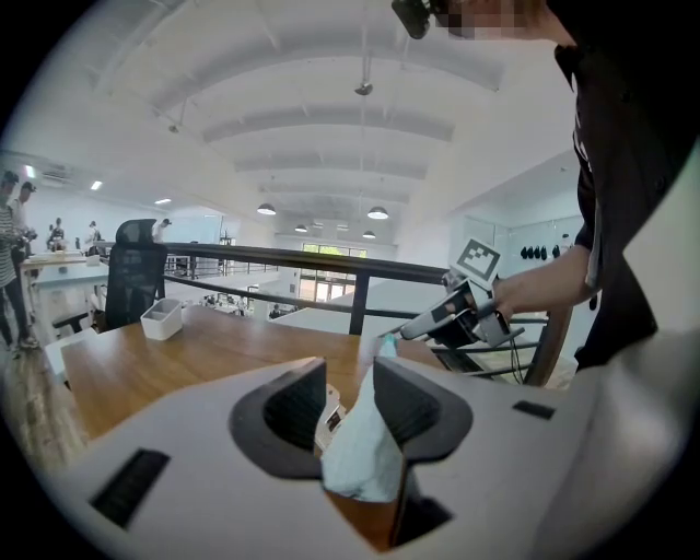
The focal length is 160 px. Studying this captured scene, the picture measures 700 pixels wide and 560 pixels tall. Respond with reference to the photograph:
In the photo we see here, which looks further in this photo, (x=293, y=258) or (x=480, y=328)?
(x=293, y=258)

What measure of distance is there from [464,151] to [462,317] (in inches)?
135.28

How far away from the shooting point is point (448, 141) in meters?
2.33

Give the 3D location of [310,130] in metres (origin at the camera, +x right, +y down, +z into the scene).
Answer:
(-0.806, -3.000, 2.660)

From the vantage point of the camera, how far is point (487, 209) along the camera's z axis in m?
2.28

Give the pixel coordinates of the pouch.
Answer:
(360, 448)

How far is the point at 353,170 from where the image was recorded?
3822 millimetres

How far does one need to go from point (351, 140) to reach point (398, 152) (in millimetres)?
1075

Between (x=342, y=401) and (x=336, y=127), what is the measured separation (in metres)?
3.92

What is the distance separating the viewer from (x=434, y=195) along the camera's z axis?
3407 mm

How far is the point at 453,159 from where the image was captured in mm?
2463

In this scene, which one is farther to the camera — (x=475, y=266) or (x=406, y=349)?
(x=406, y=349)

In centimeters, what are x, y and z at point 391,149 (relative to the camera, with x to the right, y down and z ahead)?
(91.1, -281.1, 302.5)

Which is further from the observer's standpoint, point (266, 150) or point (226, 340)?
point (266, 150)

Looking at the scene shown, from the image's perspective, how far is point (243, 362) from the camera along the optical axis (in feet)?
1.07

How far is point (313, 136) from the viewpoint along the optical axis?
281.8 centimetres

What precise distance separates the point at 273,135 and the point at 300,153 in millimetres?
832

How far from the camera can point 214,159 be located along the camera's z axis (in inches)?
113.70
